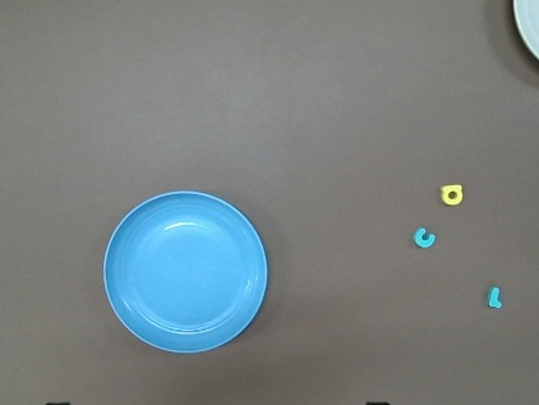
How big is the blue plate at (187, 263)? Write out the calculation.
True span ≈ 19.5 cm
Edge pixels: (105, 272), (266, 272)
Apparent span = 266 − 105 = 161 px
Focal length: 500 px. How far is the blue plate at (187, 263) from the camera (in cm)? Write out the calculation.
Distance = focal length × true span / apparent span = 500 × 19.5 / 161 = 60.6 cm
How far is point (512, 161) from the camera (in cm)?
62.0
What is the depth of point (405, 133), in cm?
61.5
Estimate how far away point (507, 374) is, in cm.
64.3
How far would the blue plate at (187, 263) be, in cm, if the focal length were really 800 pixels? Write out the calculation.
Distance = focal length × true span / apparent span = 800 × 19.5 / 161 = 96.9 cm
